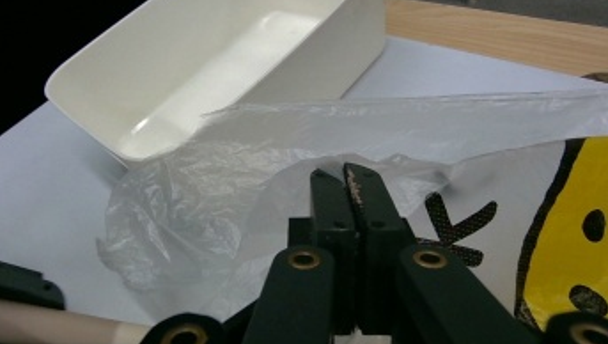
Prompt: How far into the scene is the surface at (415, 325), counting from the camera (inches)? Leave out the unit.
Response: 2.6

Prompt: How far does the surface at (575, 174) lie from the point of view of this shot (inches)? Leave out the unit.
Response: 6.4

Prompt: Depth-wise, the surface at (598, 7) or the surface at (6, 258): which comes first?
Response: surface at (6, 258)

Prompt: Checking: how far is the surface at (396, 36) from my camera right now (inches)? Leave out the unit.
Response: 16.4

Prompt: Seen from the camera, which is farther off, the surface at (493, 77) or the surface at (75, 137)?
Response: surface at (75, 137)

Prompt: Tell me the distance between the surface at (598, 7) and the surface at (493, 77). [inches] Leave out the unit.
Response: 49.0

